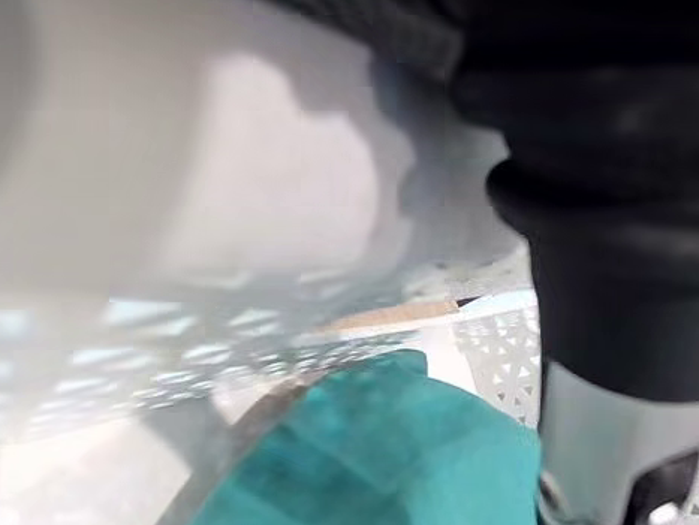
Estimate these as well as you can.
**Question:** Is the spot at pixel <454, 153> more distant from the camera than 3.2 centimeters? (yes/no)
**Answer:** yes

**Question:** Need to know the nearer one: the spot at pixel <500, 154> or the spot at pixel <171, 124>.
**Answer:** the spot at pixel <171, 124>

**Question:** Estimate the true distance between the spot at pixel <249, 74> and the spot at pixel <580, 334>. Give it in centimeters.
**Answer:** 5 centimeters

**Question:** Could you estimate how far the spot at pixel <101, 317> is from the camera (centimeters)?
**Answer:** 6 centimeters

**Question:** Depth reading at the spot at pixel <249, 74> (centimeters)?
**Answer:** 5 centimeters

